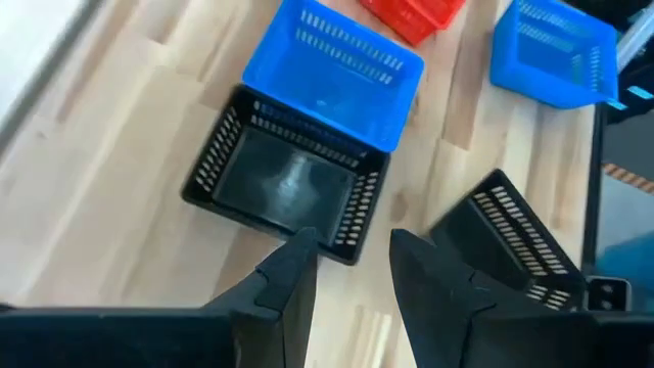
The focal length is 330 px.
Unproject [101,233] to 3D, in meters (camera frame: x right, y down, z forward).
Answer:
(-0.200, 0.041, 0.288)

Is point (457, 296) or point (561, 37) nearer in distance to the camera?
point (457, 296)

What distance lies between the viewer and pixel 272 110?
1.008ft

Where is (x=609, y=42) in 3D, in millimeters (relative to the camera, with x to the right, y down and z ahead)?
(366, -189, 428)

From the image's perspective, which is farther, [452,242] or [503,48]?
[503,48]

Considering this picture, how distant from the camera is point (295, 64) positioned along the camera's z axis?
1.209ft

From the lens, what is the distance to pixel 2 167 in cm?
27.9

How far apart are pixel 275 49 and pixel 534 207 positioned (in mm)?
364

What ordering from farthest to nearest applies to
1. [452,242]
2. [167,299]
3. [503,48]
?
[503,48] → [452,242] → [167,299]

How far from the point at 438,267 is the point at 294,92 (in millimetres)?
316

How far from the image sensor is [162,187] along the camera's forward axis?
1.014ft

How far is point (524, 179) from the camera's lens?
42.0cm

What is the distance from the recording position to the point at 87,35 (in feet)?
1.05

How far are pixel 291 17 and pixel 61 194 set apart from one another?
27.1 cm

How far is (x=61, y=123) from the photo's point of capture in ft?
0.98

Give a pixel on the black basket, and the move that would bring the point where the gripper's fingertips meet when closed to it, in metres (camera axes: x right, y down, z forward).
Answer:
(281, 179), offset (-0.059, -0.027, 0.229)

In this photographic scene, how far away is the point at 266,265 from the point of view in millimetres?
77

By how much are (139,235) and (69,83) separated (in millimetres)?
159
